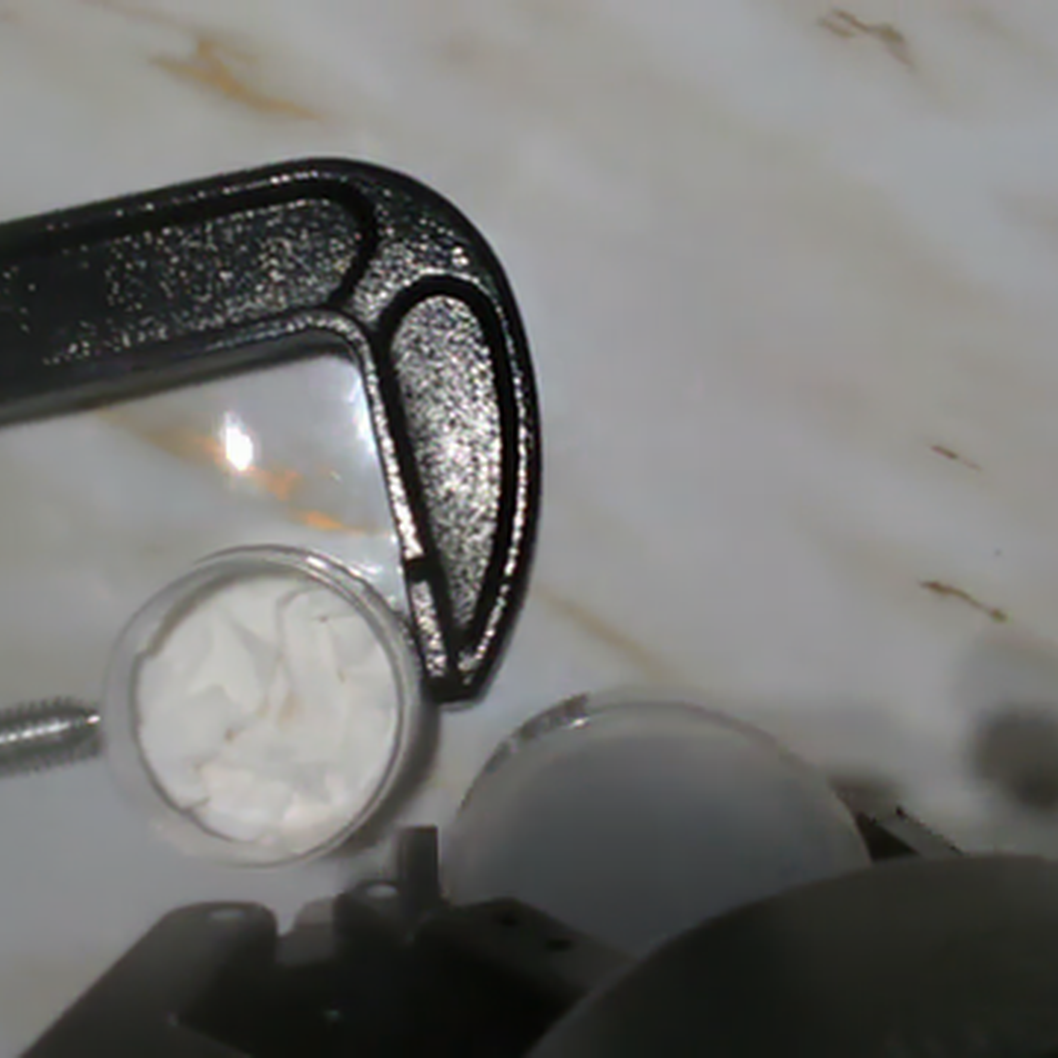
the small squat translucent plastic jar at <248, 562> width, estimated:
2.6 in
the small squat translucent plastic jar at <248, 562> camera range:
11.1 in
